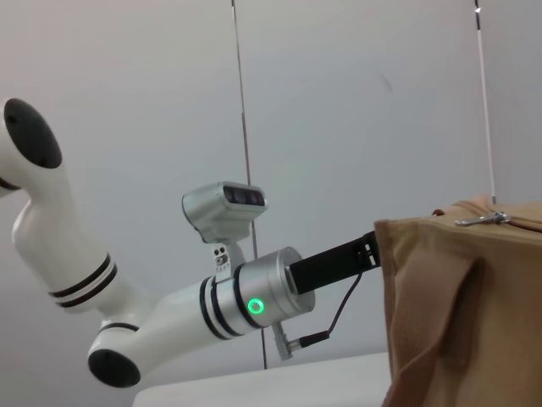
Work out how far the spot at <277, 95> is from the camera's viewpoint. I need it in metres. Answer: 0.800 m
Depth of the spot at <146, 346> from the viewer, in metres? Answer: 0.473 m
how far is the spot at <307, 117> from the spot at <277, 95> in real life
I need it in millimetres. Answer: 59 mm
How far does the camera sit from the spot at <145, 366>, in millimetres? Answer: 479 mm
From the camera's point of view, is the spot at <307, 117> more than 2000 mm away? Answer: No
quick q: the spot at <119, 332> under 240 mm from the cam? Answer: No
